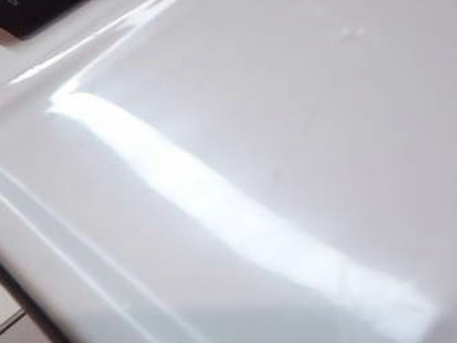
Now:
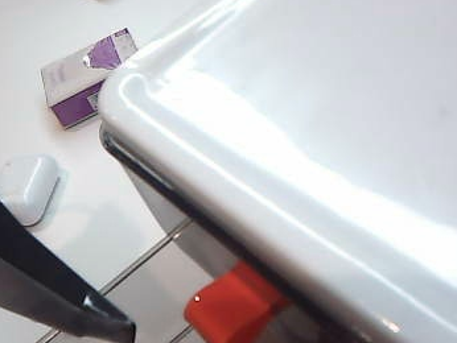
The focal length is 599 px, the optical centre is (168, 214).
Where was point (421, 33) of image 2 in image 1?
[264, 92]
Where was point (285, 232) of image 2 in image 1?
[96, 316]
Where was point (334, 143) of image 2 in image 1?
[163, 210]
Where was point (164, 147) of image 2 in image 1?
out of view
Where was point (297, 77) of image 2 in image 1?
[137, 136]
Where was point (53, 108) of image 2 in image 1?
out of view
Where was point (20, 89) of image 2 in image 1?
out of view
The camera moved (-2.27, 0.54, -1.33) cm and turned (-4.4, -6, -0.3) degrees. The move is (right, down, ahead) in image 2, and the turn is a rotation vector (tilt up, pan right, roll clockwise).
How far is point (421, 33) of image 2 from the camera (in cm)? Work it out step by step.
In image 1: (264, 92)
Lens distortion: small
With the camera's turn undone = (264, 92) rotated by (4.4, 6, 0.3) degrees = (333, 40)
Parallax in x = 333 - 421 = -88 px
Pixels from centre = 333 - 168 = 165 px
Depth = (focal length · move right - pixels from centre · move ahead) / parallax = (599 · (-2.27) - 165 · (-1.33)) / (-88) = (-1359.73 - (-219.45)) / (-88) = -1140.28 / (-88) = 13.0 cm
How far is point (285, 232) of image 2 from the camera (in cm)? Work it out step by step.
In image 1: (96, 316)
Lens distortion: small
With the camera's turn undone = (96, 316) rotated by (4.4, 6, 0.3) degrees = (159, 268)
Parallax in x = 159 - 285 = -126 px
Pixels from centre = 159 - 168 = -9 px
Depth = (focal length · move right - pixels from centre · move ahead) / parallax = (599 · (-2.27) - (-9) · (-1.33)) / (-126) = (-1359.73 - 11.97) / (-126) = -1371.7 / (-126) = 10.9 cm
